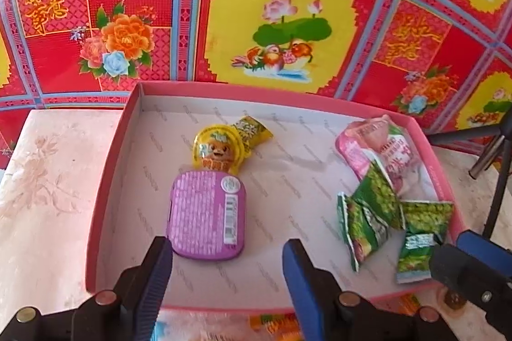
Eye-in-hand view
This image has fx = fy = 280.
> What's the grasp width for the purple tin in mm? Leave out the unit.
46
